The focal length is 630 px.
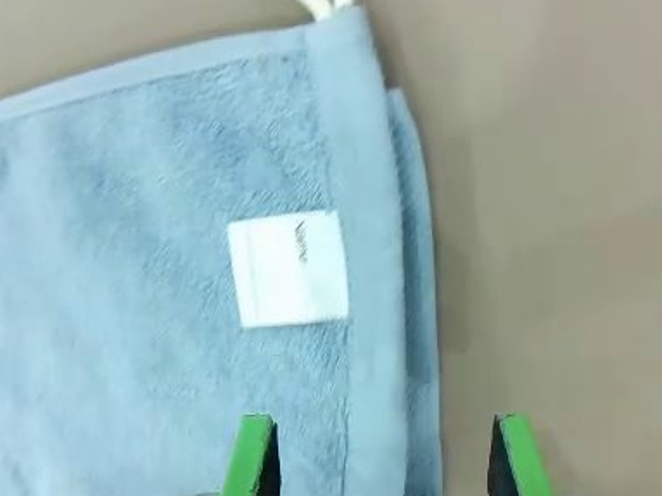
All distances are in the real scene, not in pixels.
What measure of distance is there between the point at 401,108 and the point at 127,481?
0.179 meters

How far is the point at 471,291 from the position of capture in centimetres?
17.6

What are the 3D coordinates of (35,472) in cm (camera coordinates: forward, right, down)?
(25.2, -13.7, 10.0)

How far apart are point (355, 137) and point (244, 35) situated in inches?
1.83

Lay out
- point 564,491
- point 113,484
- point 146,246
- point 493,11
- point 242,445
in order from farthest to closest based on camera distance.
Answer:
point 113,484
point 146,246
point 564,491
point 493,11
point 242,445

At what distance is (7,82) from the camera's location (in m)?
0.211

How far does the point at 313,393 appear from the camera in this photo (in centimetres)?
19.6

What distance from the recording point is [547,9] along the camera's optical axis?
15.3 centimetres

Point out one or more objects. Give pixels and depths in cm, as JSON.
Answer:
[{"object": "towel", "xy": [106, 275], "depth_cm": 21.2}]

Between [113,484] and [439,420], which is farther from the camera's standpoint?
[113,484]

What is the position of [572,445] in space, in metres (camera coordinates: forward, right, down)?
(0.176, 0.074, 0.060)

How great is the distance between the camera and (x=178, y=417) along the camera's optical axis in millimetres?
216

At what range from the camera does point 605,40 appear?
5.91 inches

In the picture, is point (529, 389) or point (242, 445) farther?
point (529, 389)

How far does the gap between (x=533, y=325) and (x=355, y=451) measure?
69mm

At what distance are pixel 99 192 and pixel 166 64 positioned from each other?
0.050 meters

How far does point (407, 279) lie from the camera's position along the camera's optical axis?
0.176 meters

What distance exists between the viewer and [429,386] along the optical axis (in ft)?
0.598
